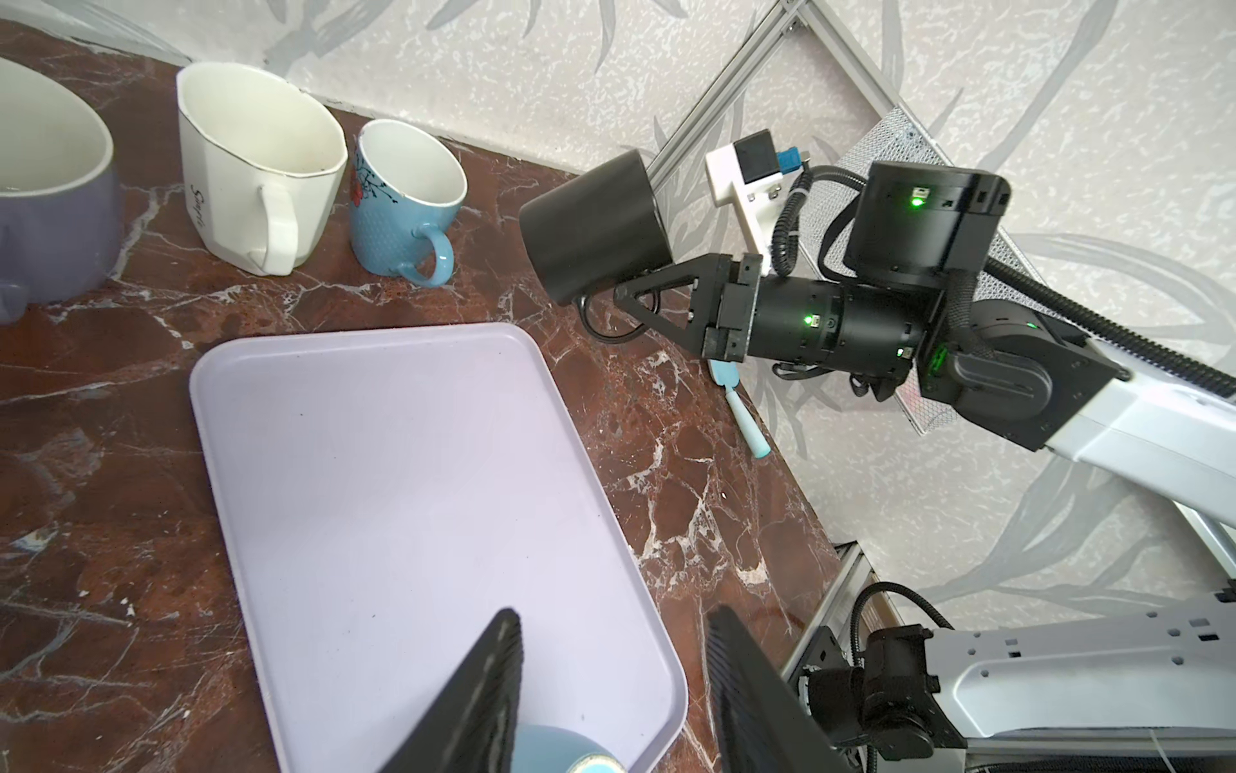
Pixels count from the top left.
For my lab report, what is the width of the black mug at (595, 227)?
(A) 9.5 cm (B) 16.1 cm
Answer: A
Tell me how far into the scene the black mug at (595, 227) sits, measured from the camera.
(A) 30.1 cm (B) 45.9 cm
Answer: A
